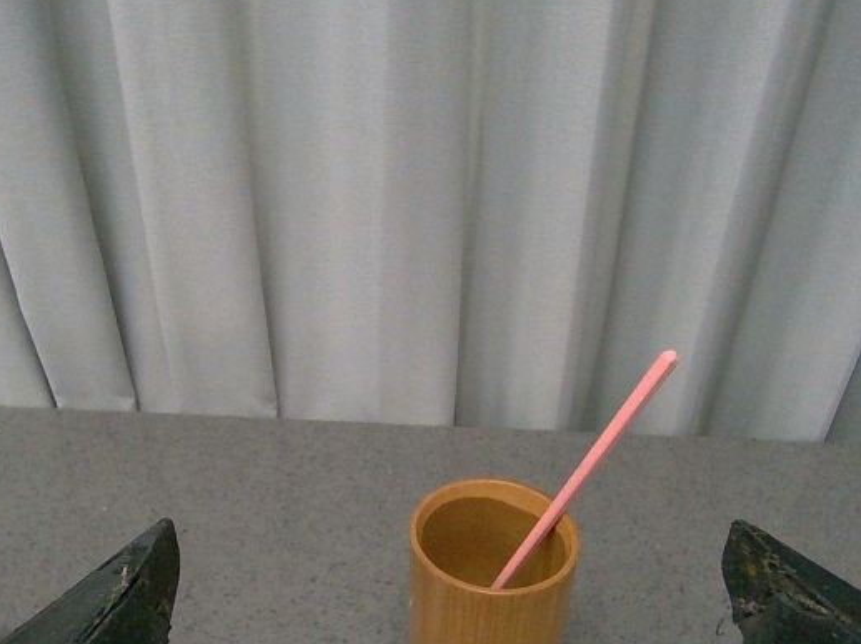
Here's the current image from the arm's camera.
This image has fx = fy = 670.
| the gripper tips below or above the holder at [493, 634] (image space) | above |
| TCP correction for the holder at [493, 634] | 1.7 inches right, 7.2 inches down |
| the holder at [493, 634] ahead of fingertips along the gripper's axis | 5.2 inches |
